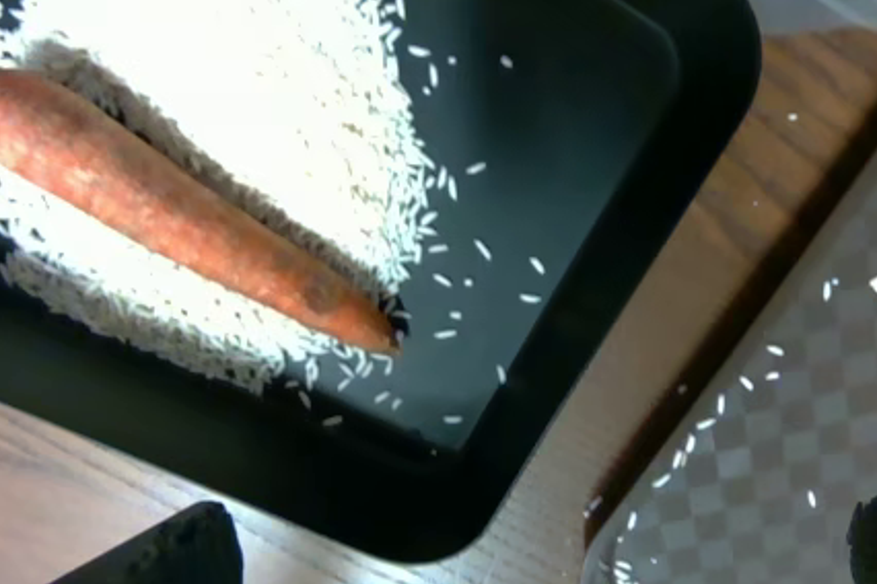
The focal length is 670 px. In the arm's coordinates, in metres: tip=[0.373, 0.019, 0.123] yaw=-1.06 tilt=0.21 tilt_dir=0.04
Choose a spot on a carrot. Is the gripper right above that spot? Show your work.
Carrot: at (44, 132)
Where the gripper would land: (498, 298)
Error right in the picture ≈ -0.117 m
Error up in the picture ≈ 0.053 m
Picture right, in the arm's axes = (cos(yaw), sin(yaw)) = (cos(-1.06), sin(-1.06)) = (0.489, -0.872)
Picture up, in the arm's axes = (-sin(yaw), cos(yaw)) = (0.872, 0.489)
Move = error right × picture right + error up × picture up = -0.117 × (0.489, -0.872) + 0.053 × (0.872, 0.489) = (-0.011, 0.128) m
New position = tip + move = (0.373, 0.019) + (-0.011, 0.128) = (0.362, 0.147) m
Distance to move = √((-0.011)² + 0.128²) = 0.128 m
Lined up (within 0.02 m)? 0.128 ≥ 0.02, so no
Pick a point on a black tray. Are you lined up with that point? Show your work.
Black tray: at (598, 124)
Where the gripper would land: (498, 298)
Error right in the picture ≈ 0.030 m
Error up in the picture ≈ 0.055 m
Picture right, in the arm's axes = (cos(yaw), sin(yaw)) = (cos(-1.06), sin(-1.06)) = (0.489, -0.872)
Picture up, in the arm's axes = (-sin(yaw), cos(yaw)) = (0.872, 0.489)
Move = error right × picture right + error up × picture up = 0.030 × (0.489, -0.872) + 0.055 × (0.872, 0.489) = (0.063, 0.001) m
New position = tip + move = (0.373, 0.019) + (0.063, 0.001) = (0.436, 0.020) m
Distance to move = √(0.063² + 0.001²) = 0.063 m
Lined up (within 0.02 m)? 0.063 ≥ 0.02, so no
